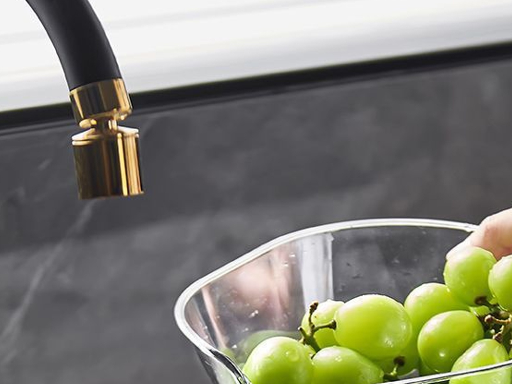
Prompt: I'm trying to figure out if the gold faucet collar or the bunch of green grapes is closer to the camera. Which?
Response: The gold faucet collar.

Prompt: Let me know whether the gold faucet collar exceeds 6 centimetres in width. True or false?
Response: False.

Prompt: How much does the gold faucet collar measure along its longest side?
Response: ~5.2 centimetres.

